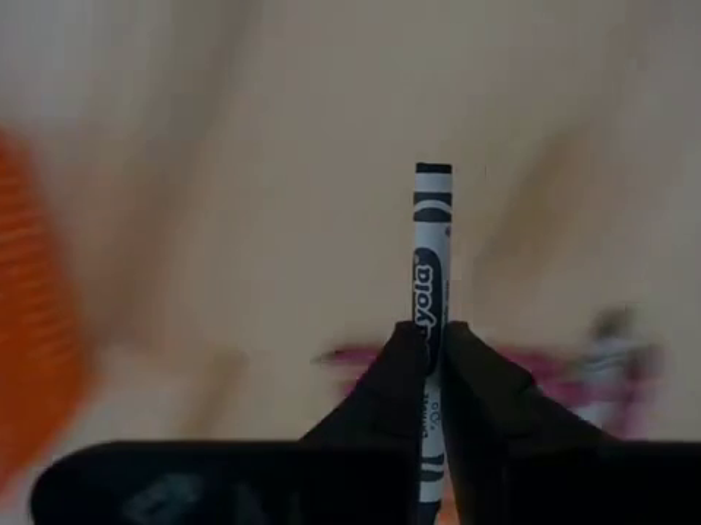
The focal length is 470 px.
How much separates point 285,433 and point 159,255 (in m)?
0.095

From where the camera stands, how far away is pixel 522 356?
0.575 feet

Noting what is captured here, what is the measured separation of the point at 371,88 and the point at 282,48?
3.5 centimetres

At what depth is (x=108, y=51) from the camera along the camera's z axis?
190 mm

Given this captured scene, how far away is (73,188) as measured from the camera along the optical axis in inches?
8.25

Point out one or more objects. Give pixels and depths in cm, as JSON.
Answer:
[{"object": "grey-white crayon", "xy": [431, 241], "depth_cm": 9.5}]

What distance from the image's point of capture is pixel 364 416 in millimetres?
63

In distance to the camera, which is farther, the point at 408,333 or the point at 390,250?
the point at 390,250

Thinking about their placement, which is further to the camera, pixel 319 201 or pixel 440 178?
pixel 319 201

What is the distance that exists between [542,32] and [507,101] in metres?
0.023

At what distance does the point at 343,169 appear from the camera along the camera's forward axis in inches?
6.96

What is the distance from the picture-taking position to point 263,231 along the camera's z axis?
0.628 feet

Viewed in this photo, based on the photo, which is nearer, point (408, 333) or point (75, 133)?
point (408, 333)

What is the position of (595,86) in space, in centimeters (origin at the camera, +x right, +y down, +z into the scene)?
(8.0, -5.8, 14.8)

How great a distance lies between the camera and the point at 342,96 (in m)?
0.170

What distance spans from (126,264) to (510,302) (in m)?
0.161

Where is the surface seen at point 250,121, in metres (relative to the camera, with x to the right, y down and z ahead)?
(-0.037, -0.053, 0.182)

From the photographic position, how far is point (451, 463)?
0.089m
